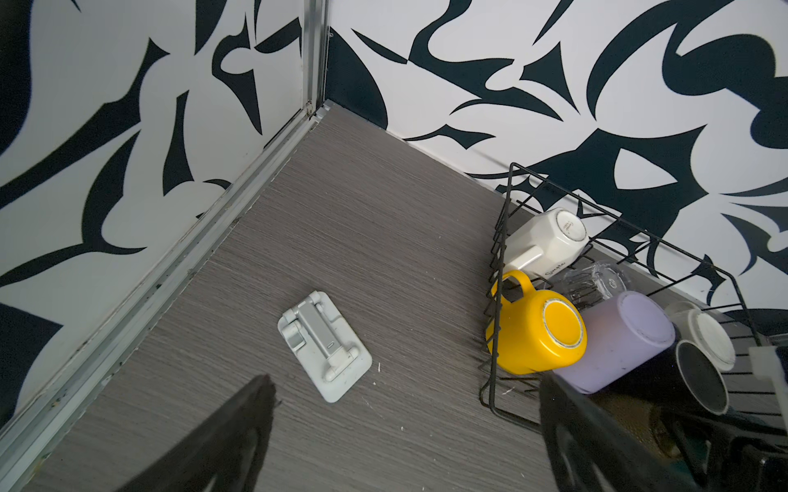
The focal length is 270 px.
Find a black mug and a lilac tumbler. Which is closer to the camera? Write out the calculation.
Black mug: at (677, 380), depth: about 33.2 cm
Lilac tumbler: at (630, 330), depth: about 29.2 cm
Compare the depths: 29.2 < 33.2
Answer: lilac tumbler
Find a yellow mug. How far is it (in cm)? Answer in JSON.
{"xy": [543, 340], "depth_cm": 29.8}
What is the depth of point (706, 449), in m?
0.28
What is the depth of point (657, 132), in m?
0.44
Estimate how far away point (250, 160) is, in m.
0.47
